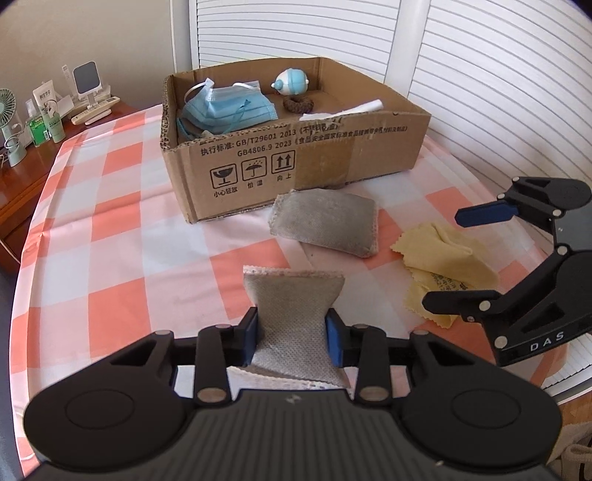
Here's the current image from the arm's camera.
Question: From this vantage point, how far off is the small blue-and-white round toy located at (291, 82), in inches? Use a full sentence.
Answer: Measured from the camera, the small blue-and-white round toy located at (291, 82) is 13.9 in away.

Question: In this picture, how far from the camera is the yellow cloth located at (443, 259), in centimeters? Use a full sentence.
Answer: Along the camera's viewing axis, the yellow cloth located at (443, 259) is 19.4 cm out.

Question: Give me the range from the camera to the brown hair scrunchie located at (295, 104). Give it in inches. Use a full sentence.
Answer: The distance from the camera to the brown hair scrunchie located at (295, 104) is 13.1 in.

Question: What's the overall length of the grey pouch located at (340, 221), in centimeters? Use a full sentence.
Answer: The estimated length of the grey pouch located at (340, 221) is 9.1 cm.

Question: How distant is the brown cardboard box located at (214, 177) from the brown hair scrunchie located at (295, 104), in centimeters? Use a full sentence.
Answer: In the real scene, the brown hair scrunchie located at (295, 104) and the brown cardboard box located at (214, 177) are separated by 20.4 cm, point to point.

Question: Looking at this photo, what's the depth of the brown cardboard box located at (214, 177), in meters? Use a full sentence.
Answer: The depth of the brown cardboard box located at (214, 177) is 0.198 m.

